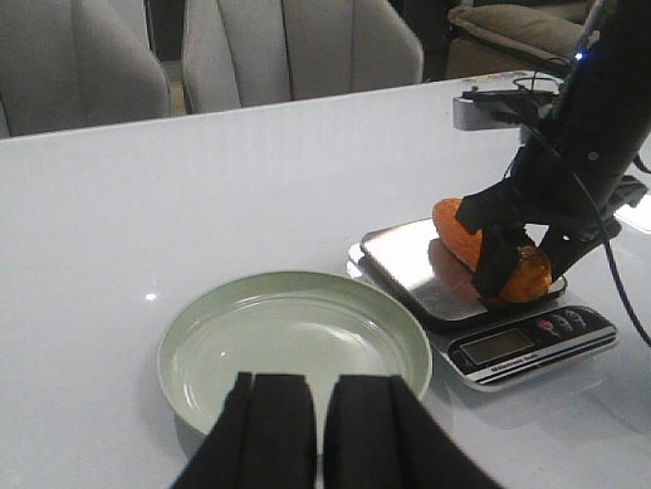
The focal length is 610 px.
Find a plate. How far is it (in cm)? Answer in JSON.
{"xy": [318, 326], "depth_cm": 50.3}
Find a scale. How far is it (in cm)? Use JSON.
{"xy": [494, 348], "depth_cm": 46.1}
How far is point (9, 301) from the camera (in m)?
0.531
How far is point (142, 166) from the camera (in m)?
0.759
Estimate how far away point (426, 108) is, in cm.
95.9
